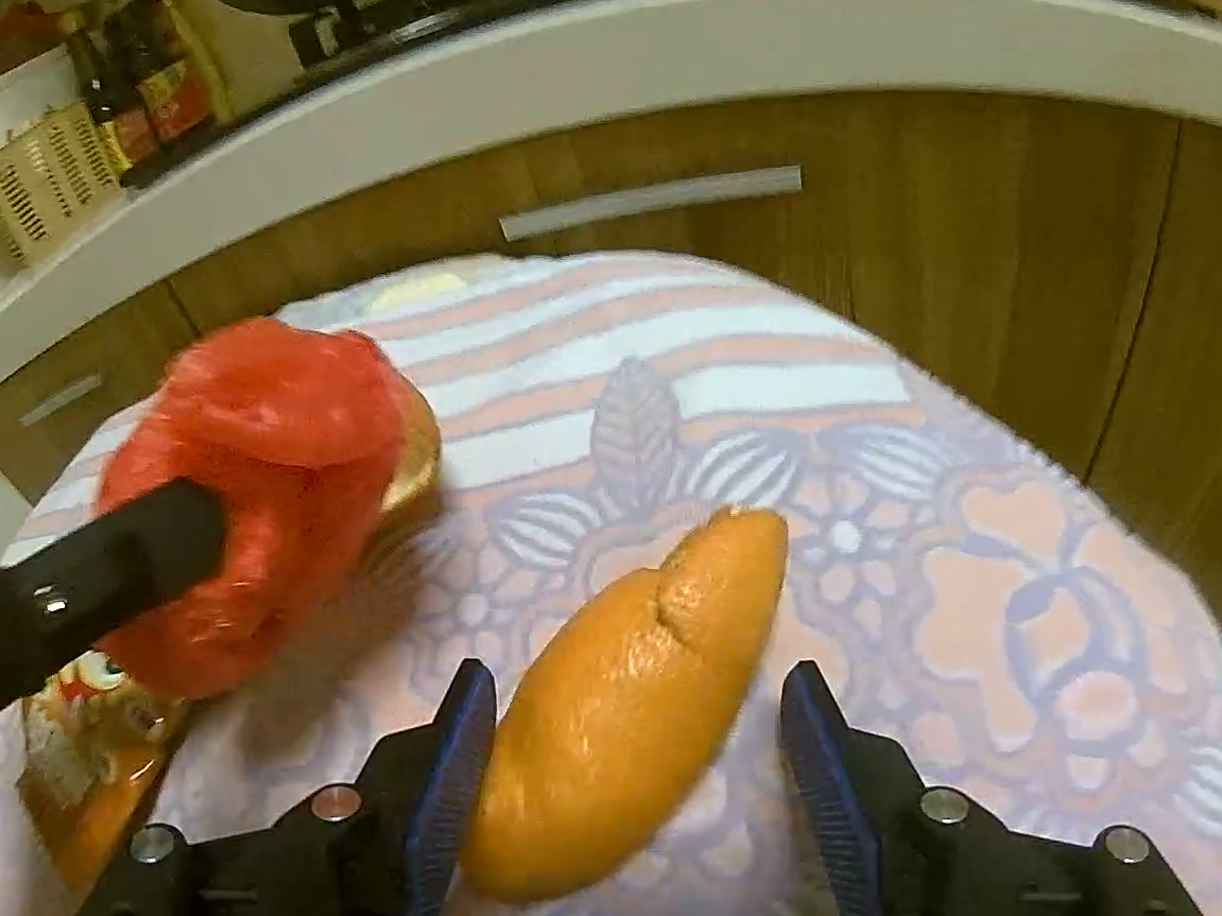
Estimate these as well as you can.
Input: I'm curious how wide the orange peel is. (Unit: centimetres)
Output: 4.0 centimeters
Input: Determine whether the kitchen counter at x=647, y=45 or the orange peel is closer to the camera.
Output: the orange peel
